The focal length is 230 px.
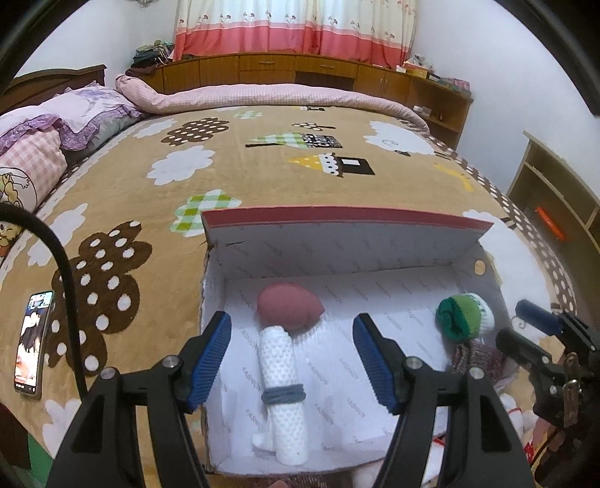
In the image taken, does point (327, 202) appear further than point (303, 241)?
Yes

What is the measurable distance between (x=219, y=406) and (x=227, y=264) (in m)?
0.116

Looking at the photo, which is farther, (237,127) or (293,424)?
(237,127)

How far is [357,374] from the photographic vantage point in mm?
167

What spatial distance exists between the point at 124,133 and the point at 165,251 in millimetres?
853

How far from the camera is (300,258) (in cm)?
19.7

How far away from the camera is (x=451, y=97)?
1.287m

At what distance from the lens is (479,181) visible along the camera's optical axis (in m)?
0.490

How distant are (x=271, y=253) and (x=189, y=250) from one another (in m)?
0.122

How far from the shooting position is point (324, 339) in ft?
0.603

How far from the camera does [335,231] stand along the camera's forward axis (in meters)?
0.170

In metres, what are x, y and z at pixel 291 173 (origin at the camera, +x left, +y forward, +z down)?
(-0.003, 0.402, -0.151)

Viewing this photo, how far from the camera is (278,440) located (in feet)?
0.371

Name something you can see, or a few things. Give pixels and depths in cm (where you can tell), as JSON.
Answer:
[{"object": "white rolled cloth", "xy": [278, 360], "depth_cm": 14.6}, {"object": "phone", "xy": [32, 344]}, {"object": "pink egg-shaped sponge", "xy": [289, 306], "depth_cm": 16.5}, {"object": "open cardboard box", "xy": [338, 240], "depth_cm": 18.1}]

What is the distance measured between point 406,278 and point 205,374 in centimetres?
21.9

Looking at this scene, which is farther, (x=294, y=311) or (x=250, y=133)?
(x=250, y=133)

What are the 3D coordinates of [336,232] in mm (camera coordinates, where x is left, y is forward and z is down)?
(-35, 172, -18)

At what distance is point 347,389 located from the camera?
15.9 centimetres
